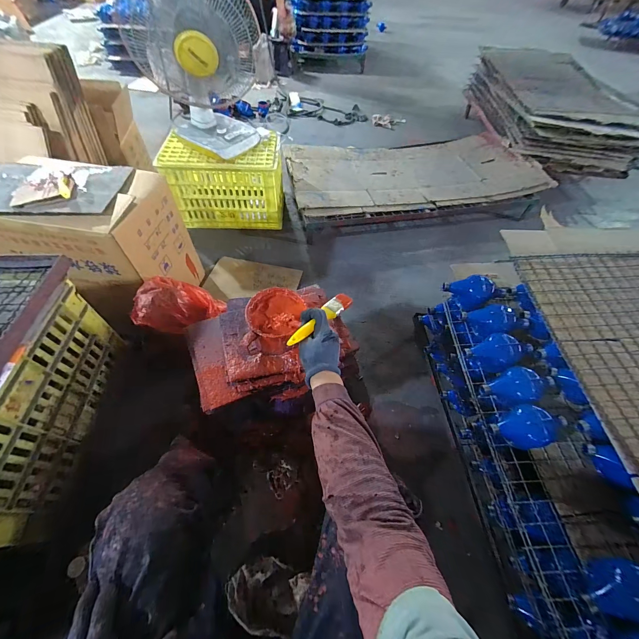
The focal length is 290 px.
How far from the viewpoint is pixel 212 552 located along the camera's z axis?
0.74 meters

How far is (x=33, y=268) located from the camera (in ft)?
2.18

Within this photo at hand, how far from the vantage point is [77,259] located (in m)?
0.86

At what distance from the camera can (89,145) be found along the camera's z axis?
125.4 cm

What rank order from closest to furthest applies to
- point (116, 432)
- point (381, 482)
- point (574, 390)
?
point (381, 482), point (574, 390), point (116, 432)

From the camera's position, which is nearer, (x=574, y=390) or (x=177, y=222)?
(x=574, y=390)

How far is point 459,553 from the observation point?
75.8 cm

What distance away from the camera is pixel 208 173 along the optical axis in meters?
1.27

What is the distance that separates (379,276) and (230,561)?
1.04m

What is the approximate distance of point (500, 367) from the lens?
0.69 metres

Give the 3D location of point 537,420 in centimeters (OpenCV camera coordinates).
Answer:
(46.3, 21.4, 60.8)

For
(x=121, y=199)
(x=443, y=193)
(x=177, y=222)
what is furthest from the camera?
(x=443, y=193)

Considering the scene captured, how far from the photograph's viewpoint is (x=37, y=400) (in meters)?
0.60

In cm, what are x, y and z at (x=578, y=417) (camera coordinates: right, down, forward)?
(58.0, 21.9, 64.2)

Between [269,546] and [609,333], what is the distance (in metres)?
0.96

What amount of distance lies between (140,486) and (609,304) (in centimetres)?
101.2

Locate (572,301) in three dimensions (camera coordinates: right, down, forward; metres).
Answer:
(0.607, -0.043, 0.687)

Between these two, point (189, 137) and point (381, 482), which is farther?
point (189, 137)

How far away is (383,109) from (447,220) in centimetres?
139.8

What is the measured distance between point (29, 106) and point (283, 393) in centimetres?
144.1

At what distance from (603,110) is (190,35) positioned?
169.5 centimetres

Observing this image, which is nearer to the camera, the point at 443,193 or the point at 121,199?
the point at 121,199

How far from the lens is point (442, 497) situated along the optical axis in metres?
0.83
